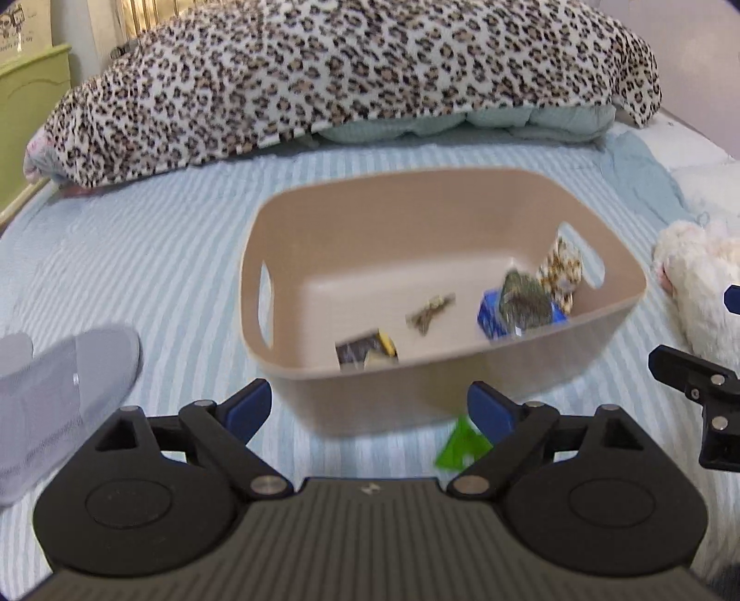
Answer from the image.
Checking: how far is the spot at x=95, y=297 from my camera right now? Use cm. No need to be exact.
Depth: 37 cm.
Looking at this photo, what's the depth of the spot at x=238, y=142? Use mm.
574 mm from the camera.
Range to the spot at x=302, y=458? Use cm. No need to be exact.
I'd estimate 25 cm.
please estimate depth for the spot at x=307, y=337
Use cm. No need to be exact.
It's roughly 34 cm from the lens.
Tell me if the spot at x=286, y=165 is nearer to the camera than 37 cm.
No.
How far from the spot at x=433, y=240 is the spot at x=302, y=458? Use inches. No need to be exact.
The distance is about 10 in.
